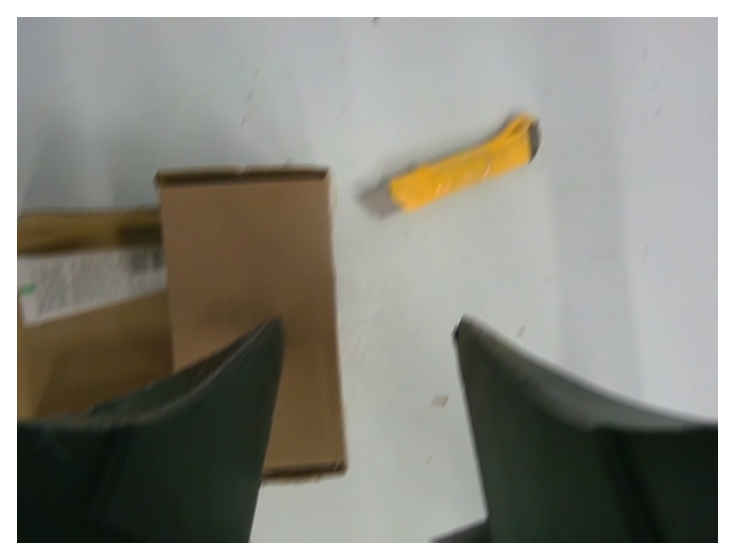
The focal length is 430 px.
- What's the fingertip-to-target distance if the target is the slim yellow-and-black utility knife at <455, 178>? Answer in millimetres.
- Around 165 mm.
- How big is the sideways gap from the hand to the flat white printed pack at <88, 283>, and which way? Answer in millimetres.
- 141 mm to the left.
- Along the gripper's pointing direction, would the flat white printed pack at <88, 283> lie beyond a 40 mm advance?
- Yes.
